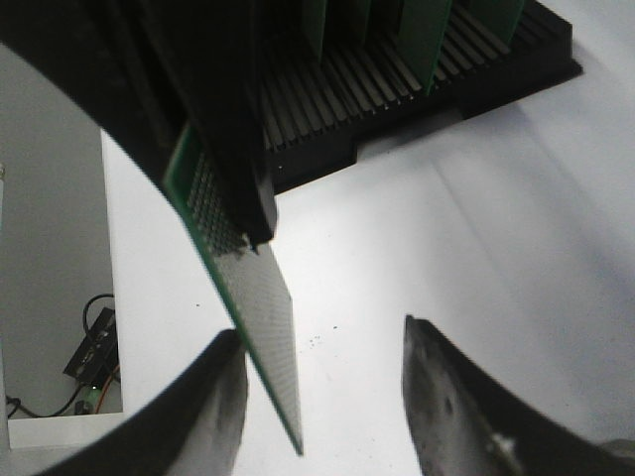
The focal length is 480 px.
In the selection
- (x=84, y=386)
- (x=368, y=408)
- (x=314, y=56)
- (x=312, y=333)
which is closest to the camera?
(x=368, y=408)

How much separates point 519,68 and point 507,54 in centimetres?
1.4

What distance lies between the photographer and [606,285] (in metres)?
0.266

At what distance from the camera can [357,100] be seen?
1.151ft

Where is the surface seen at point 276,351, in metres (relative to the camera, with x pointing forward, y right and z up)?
(0.120, -0.011, -0.031)

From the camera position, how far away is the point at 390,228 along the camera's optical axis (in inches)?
12.50

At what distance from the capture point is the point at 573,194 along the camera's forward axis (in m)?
0.297

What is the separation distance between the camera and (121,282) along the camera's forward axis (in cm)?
34.8

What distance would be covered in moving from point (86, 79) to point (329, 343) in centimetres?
22.3

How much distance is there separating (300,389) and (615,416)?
15.9cm

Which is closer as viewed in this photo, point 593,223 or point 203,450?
point 203,450

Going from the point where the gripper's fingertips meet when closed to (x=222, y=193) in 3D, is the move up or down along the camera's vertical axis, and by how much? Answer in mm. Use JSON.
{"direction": "up", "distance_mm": 39}

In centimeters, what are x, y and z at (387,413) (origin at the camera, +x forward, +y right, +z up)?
(26.2, 3.5, -9.9)

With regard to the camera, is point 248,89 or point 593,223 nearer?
point 248,89

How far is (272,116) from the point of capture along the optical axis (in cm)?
35.7

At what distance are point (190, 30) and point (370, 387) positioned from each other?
8.89 inches

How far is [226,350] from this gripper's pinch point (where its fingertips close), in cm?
2.4

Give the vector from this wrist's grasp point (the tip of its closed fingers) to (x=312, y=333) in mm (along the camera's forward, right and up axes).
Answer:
(177, -6, -33)

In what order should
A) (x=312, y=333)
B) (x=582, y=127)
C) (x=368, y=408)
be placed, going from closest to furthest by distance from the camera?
(x=368, y=408) < (x=312, y=333) < (x=582, y=127)

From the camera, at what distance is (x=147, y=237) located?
36.3cm

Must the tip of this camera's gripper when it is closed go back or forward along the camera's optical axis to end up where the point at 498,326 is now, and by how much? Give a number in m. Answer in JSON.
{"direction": "forward", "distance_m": 0.152}

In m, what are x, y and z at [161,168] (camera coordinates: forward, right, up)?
(0.103, -0.034, 0.013)

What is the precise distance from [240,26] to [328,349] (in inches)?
8.84

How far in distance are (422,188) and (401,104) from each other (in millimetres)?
68

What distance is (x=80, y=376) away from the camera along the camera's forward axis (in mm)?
1287

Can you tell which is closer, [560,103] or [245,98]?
[245,98]

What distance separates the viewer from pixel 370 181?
340mm
